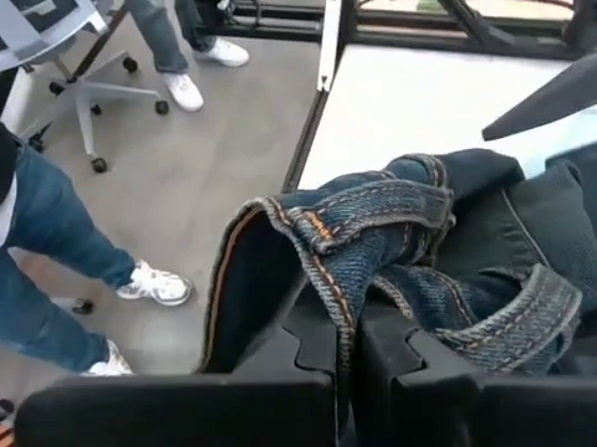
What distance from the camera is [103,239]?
1.156m

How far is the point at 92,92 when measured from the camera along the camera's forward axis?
1.856 meters

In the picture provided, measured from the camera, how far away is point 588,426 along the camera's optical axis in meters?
0.035

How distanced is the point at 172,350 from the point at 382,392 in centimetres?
132.7

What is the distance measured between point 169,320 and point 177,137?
2.771 feet

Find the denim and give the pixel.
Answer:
(419,268)

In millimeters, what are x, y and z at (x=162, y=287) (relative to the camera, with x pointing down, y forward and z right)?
(210, 1314, -447)

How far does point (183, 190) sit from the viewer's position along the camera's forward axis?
63.61 inches

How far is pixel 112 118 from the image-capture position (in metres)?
1.895

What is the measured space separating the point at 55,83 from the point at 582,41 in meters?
2.197

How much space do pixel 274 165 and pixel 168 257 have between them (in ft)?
1.759

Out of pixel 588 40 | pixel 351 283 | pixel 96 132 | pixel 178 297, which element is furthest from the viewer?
pixel 96 132

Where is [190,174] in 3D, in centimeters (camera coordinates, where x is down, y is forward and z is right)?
(-20.1, 165.3, -44.2)

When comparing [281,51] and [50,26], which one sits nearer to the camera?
[50,26]

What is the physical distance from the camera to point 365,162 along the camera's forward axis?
57.0cm

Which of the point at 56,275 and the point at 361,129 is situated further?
the point at 56,275

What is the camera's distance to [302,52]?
1.930 meters

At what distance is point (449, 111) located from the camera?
592 mm
